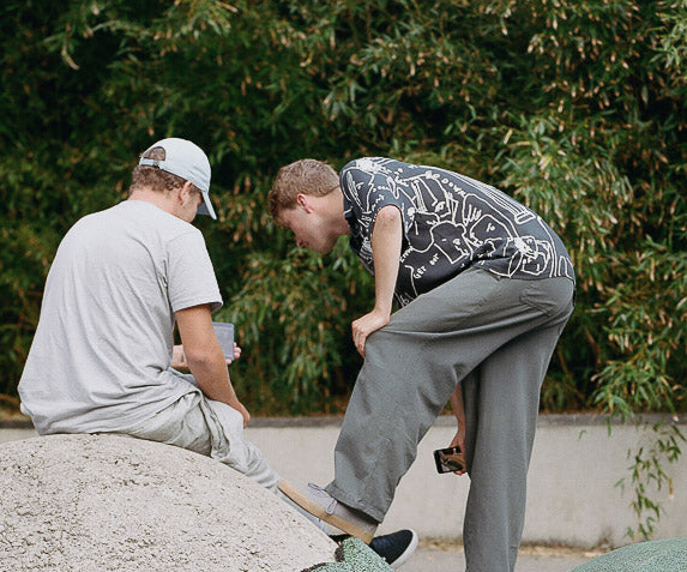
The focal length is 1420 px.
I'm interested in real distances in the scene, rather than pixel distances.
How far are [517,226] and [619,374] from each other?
2.04 m

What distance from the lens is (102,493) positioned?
3.96 m

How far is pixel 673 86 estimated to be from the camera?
22.2 ft

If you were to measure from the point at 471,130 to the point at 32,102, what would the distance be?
2.59 m

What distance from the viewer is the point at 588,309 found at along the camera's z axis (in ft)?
21.9

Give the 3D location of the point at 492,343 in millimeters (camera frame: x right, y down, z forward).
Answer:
(459, 179, 4396)

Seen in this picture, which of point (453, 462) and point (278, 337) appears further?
point (278, 337)

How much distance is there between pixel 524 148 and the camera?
6703mm

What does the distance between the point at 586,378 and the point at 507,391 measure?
286 centimetres

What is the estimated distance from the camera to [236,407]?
14.5ft

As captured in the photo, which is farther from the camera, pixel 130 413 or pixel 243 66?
pixel 243 66

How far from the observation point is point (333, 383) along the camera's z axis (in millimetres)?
7837

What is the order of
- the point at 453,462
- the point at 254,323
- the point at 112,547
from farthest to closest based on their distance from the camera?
the point at 254,323
the point at 453,462
the point at 112,547

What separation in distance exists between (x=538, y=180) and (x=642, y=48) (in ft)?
3.17

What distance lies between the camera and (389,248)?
4.40 meters

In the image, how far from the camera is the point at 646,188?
22.3 ft

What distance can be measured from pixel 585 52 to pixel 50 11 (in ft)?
10.5

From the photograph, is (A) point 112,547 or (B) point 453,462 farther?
(B) point 453,462

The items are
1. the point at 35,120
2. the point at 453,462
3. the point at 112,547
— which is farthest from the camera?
the point at 35,120

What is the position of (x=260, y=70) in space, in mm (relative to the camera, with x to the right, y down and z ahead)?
(-430, -1117, 7376)

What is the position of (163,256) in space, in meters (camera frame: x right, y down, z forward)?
(-0.53, -0.09, 4.15)

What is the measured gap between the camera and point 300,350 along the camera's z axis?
7072 mm

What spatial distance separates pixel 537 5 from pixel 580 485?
2.25 meters
